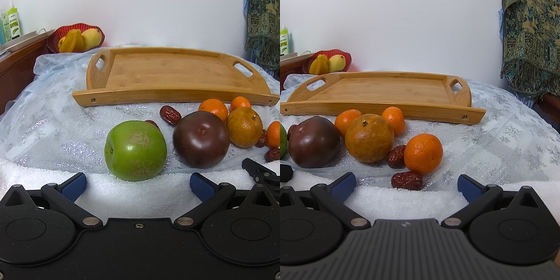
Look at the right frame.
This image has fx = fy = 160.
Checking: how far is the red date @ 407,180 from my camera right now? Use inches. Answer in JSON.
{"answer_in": 5.4}
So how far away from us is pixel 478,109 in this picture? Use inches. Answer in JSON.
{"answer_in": 8.6}
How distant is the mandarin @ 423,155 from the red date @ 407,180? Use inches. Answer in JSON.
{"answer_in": 1.0}
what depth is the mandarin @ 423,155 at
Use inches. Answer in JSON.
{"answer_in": 5.7}
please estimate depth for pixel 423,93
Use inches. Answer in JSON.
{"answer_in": 12.5}
